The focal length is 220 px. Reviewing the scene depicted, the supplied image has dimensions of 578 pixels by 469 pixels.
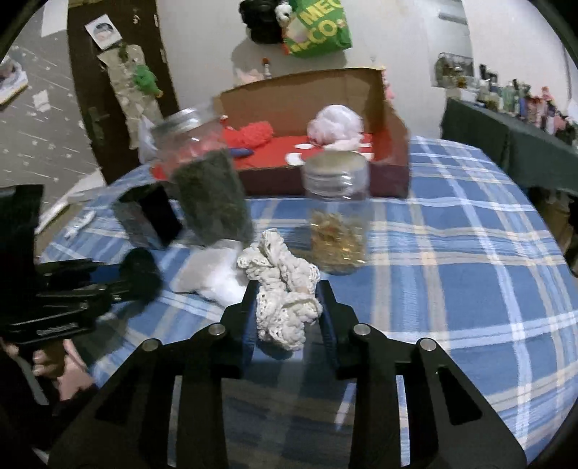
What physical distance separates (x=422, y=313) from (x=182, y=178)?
18.7cm

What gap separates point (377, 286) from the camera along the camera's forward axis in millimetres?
140

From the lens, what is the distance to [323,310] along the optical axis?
0.10m

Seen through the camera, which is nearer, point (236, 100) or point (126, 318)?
point (126, 318)

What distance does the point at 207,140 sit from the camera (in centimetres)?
14.1

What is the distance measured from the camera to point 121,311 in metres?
0.16

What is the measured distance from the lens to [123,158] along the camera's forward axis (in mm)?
1060

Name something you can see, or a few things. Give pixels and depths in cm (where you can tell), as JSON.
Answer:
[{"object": "cream crocheted scrunchie", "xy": [285, 289], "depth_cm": 11.4}, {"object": "open cardboard box", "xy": [392, 119]}, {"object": "pale pink puff", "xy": [336, 123], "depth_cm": 33.8}, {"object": "blue plaid tablecloth", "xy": [452, 231], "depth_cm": 16.1}, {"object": "red knitted ball", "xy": [249, 134], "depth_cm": 41.4}, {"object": "white cloth", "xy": [217, 274], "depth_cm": 15.5}]

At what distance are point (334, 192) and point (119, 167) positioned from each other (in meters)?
1.45

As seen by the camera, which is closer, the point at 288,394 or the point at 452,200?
the point at 288,394

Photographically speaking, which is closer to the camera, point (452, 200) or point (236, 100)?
point (452, 200)

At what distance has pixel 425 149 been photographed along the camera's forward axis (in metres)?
0.32

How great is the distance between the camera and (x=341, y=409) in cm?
8.4

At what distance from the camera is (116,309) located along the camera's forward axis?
0.16 meters

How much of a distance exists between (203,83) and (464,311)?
174.8 cm

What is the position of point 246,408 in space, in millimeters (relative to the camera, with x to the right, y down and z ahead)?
(-22, 98, 92)

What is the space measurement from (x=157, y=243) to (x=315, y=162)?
0.19m

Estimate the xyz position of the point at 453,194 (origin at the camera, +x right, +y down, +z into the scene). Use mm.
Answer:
(189, -40, 199)
